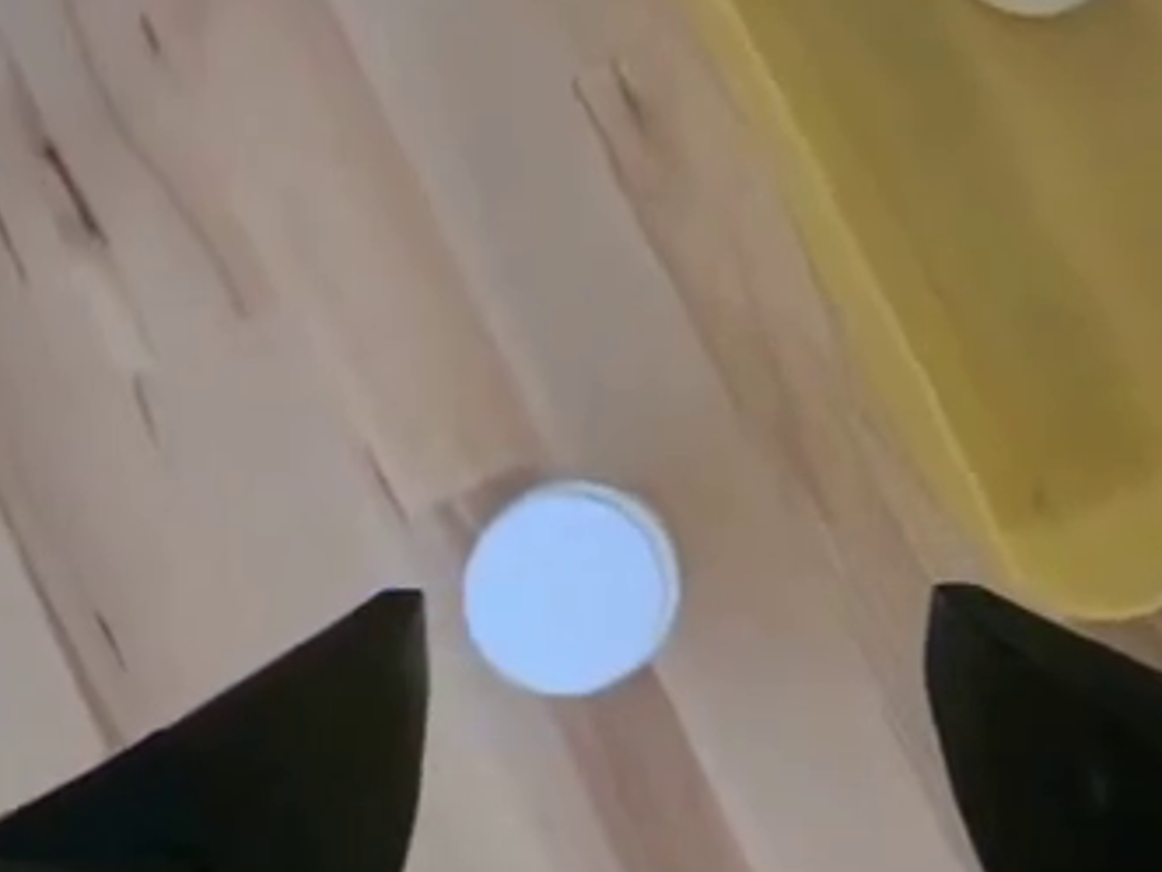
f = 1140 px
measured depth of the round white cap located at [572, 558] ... 20 cm.
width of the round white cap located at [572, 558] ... 4 cm.
